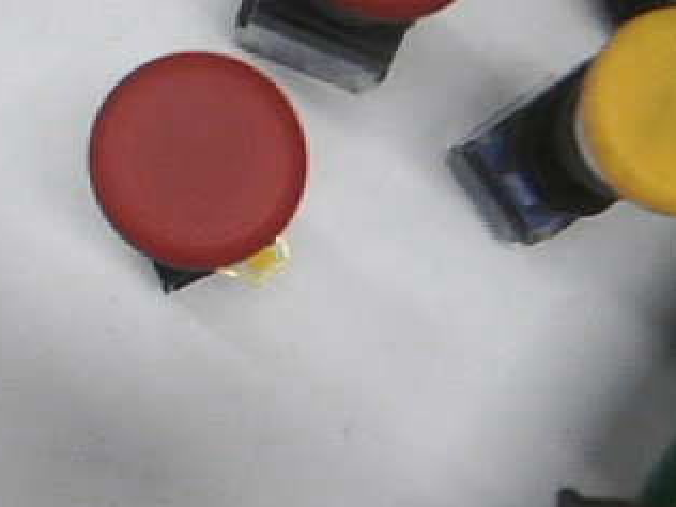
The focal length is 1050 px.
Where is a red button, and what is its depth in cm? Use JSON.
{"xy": [195, 142], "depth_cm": 18.0}
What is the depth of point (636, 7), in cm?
25.1
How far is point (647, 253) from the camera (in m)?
0.267
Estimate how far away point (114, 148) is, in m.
0.179
